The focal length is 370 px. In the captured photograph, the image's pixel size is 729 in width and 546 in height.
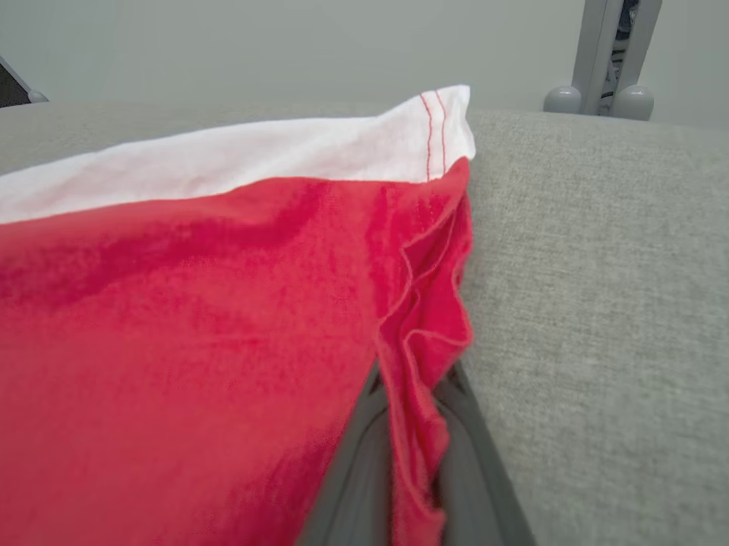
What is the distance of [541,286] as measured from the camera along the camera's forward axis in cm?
9.5

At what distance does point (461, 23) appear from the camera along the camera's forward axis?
0.40m

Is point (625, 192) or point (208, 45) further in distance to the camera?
point (208, 45)

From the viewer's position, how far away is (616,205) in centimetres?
10.6

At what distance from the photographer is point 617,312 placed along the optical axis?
0.276ft

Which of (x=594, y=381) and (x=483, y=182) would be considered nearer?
(x=594, y=381)

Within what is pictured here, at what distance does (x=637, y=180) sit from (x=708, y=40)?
1.201ft

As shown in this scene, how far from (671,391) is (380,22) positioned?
1.601 feet

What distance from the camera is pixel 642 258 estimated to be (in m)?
0.09

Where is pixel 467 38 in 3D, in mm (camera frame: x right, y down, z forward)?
(112, -256, 414)

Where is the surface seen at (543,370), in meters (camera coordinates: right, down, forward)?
(0.041, 0.022, 0.080)

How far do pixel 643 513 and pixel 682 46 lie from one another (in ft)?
1.49

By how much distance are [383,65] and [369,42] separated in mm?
30

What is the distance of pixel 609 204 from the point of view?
0.351 feet

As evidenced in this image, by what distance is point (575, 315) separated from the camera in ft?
0.28

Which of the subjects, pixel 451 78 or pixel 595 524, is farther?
pixel 451 78

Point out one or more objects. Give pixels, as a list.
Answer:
- garment (153, 340)

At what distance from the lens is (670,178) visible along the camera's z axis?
108 millimetres
